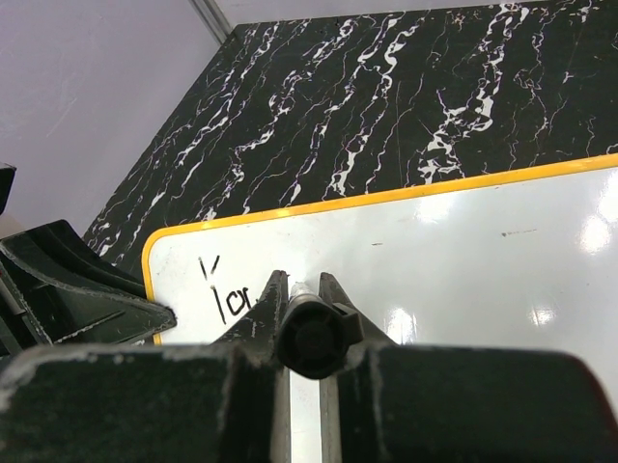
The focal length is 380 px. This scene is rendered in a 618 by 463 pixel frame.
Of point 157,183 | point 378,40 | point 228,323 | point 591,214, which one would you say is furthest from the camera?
point 157,183

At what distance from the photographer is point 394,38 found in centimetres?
54.1

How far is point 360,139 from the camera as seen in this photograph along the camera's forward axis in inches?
18.54

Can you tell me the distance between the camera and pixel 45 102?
0.55m

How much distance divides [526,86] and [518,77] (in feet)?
0.06

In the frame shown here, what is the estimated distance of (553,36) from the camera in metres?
0.43

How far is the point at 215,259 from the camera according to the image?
248mm

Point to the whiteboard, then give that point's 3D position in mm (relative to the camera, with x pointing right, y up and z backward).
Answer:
(464, 251), at (75, -8, -187)

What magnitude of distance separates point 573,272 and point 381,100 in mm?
373

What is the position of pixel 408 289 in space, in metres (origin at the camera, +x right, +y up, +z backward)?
(0.051, -0.029, -0.199)

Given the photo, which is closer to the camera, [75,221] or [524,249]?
[524,249]

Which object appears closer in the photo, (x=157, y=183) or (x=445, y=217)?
(x=445, y=217)

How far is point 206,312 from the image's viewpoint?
25.6 cm

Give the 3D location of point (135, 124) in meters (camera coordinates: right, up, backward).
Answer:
(-0.314, 0.196, -0.665)

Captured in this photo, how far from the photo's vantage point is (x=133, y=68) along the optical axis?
64.2 cm

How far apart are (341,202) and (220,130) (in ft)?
1.46

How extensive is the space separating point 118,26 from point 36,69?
149 mm

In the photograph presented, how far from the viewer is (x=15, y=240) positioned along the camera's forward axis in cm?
24.8
